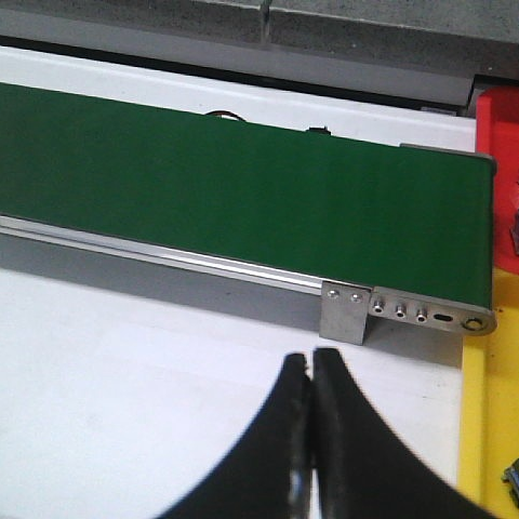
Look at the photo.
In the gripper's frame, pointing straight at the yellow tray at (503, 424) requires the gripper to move down.
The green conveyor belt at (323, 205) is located 0.286 m from the end effector's fingertips.
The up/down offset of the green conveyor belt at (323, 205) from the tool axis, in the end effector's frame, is 0.039 m down.
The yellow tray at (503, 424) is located 0.287 m from the end effector's fingertips.
